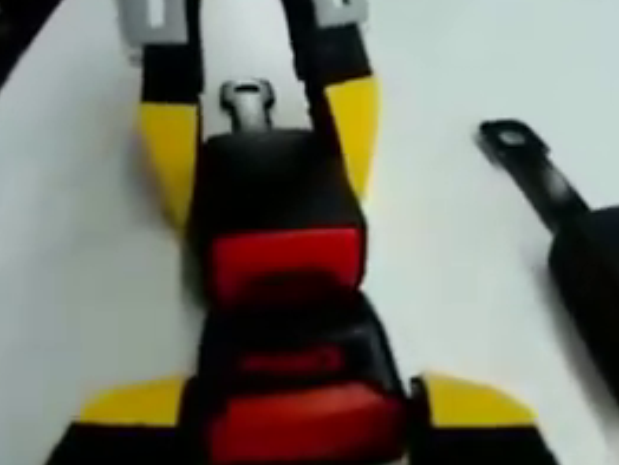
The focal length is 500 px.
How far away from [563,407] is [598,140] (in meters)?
0.157

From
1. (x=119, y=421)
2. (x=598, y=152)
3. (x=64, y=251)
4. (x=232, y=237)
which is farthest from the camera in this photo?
(x=598, y=152)

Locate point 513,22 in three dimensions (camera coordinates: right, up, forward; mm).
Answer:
(164, 161, 345)

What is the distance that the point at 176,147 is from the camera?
163 millimetres

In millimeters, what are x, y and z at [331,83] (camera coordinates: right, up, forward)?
(8, 52, 170)

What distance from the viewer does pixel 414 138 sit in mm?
224

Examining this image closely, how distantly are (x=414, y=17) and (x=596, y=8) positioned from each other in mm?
210

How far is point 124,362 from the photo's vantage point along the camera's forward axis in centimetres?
14.0

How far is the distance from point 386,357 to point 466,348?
0.042 meters

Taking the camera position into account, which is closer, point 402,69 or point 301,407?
point 301,407

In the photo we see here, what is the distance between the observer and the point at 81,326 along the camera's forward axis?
0.486 ft

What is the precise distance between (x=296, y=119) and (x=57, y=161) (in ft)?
0.385

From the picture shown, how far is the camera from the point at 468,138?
22.5 centimetres

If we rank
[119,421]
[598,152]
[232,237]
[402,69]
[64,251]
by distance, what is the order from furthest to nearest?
[402,69] → [598,152] → [64,251] → [232,237] → [119,421]

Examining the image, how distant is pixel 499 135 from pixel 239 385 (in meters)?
0.170

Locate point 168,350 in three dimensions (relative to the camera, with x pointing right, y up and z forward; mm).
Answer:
(-42, -37, 144)

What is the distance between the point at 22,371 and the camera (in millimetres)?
134

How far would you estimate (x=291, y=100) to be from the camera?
0.249 metres

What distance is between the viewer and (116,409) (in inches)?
3.59

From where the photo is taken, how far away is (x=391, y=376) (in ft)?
0.361

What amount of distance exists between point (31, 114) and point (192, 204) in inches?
6.09

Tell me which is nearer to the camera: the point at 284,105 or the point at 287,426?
the point at 287,426
